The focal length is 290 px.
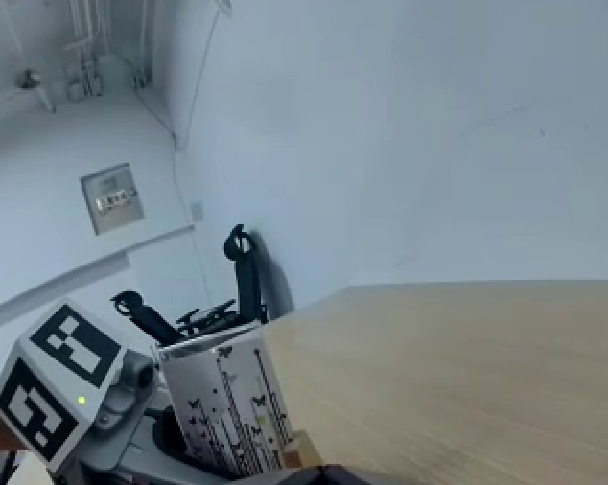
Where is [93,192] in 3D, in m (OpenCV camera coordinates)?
(-1.787, -0.510, 2.294)

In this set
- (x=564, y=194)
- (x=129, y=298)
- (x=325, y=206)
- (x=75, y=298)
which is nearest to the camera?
(x=564, y=194)

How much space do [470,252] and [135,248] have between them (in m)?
2.57

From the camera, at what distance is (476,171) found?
50.8 centimetres

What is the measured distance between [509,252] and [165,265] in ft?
8.41

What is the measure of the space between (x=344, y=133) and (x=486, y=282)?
1.743 feet

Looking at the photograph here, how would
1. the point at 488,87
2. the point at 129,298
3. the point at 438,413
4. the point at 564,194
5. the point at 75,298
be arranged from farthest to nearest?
the point at 75,298 > the point at 129,298 > the point at 488,87 > the point at 564,194 > the point at 438,413

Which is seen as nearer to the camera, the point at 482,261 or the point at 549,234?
the point at 549,234

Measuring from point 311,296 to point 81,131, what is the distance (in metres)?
2.60

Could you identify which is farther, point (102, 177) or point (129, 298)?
point (102, 177)

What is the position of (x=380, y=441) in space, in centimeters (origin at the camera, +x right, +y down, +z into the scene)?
(6.3, 16.1, 19.4)

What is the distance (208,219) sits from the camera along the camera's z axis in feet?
7.41

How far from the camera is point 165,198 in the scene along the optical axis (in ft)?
8.34

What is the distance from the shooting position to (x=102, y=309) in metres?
2.25

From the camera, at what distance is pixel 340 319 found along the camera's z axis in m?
0.61

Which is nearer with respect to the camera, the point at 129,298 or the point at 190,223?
the point at 129,298

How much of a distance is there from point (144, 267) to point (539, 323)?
2.71m

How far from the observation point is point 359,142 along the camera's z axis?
0.77 m

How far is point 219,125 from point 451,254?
1419 mm

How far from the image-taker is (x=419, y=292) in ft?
1.98

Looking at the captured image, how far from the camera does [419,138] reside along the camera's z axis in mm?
606

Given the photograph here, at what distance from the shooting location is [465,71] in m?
0.48

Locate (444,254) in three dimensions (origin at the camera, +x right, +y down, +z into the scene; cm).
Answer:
(31.1, 1.5, 61.5)
